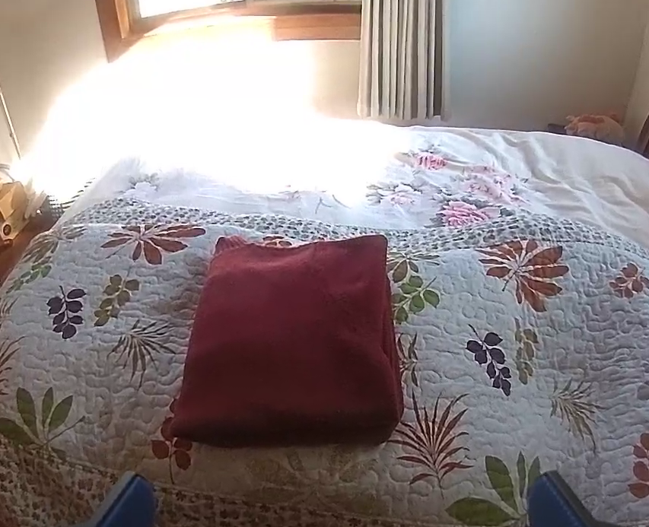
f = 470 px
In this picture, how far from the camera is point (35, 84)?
Approximately 2.323 m
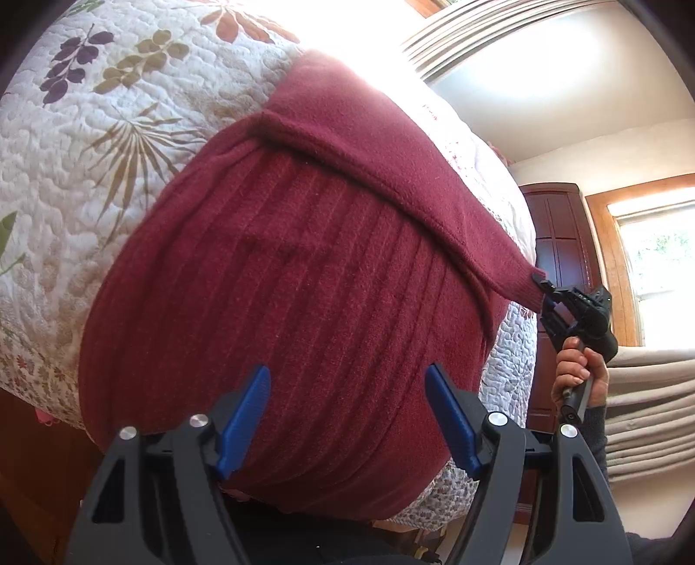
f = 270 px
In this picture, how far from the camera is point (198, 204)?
Approximately 0.137 m
